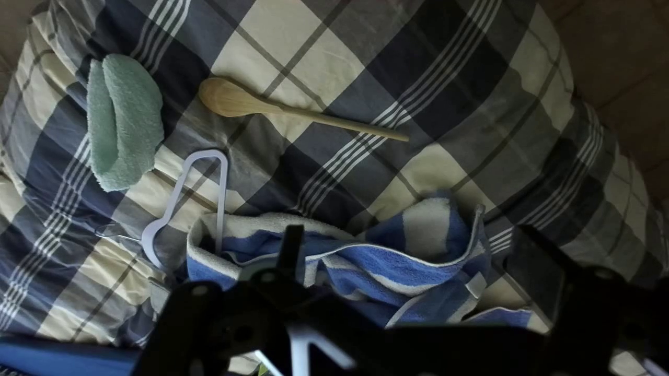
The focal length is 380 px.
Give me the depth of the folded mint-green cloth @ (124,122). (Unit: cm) That's 51.1 cm.
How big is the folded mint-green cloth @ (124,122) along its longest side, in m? 0.179 m, roughly.
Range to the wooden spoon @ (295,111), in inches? Depth: 21.2 in.
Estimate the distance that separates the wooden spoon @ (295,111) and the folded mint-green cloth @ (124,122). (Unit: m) Approximately 0.227 m.
